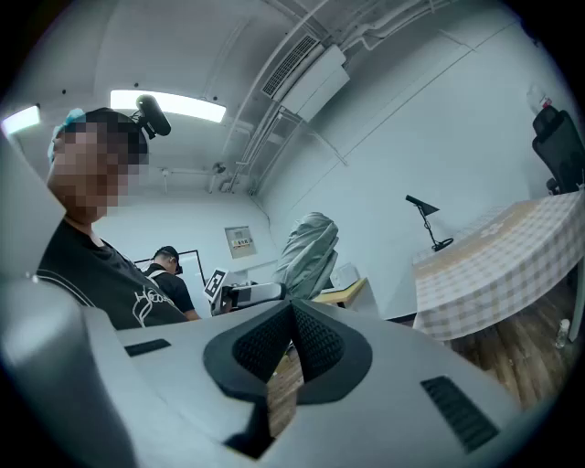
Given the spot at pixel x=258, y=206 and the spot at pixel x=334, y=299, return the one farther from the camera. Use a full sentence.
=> For the spot at pixel x=258, y=206 versus the spot at pixel x=334, y=299, the deeper object is the spot at pixel x=258, y=206.
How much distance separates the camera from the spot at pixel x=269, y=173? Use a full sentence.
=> Measured from the camera, the spot at pixel x=269, y=173 is 2.67 m away.
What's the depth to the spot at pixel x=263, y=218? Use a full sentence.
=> The scene depth at the spot at pixel x=263, y=218 is 2.87 m.
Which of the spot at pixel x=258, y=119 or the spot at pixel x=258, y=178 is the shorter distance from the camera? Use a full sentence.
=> Looking at the spot at pixel x=258, y=119 and the spot at pixel x=258, y=178, the camera sits closer to the spot at pixel x=258, y=119.
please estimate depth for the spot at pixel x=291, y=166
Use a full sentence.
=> The scene depth at the spot at pixel x=291, y=166 is 2.30 m.
